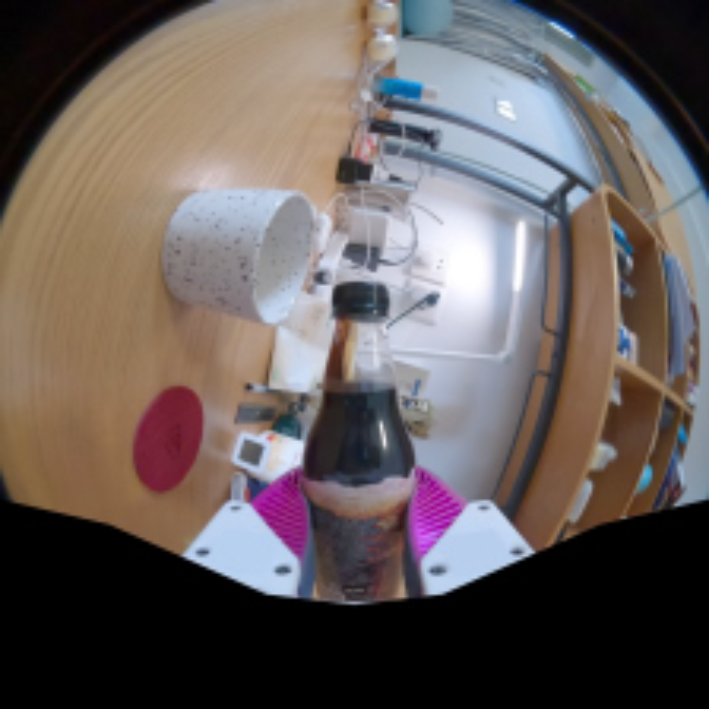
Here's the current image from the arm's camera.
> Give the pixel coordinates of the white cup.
(x=242, y=242)
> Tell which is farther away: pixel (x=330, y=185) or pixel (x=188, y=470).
Pixel (x=330, y=185)
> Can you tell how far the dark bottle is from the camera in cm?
9.7 centimeters
